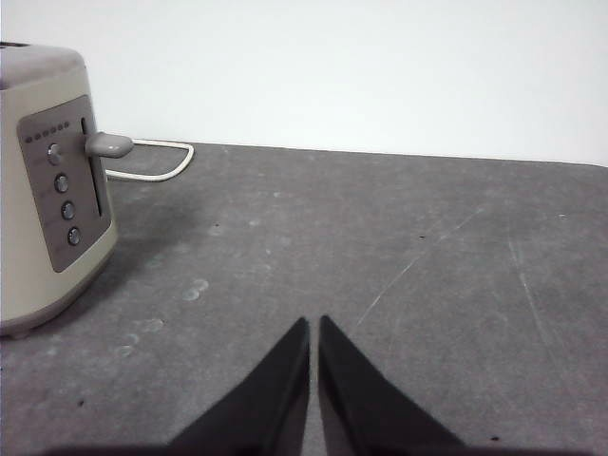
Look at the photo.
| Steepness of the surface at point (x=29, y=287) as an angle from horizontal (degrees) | 87° |
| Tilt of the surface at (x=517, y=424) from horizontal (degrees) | 0° |
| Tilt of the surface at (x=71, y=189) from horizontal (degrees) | 90° |
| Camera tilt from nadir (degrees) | 62° |
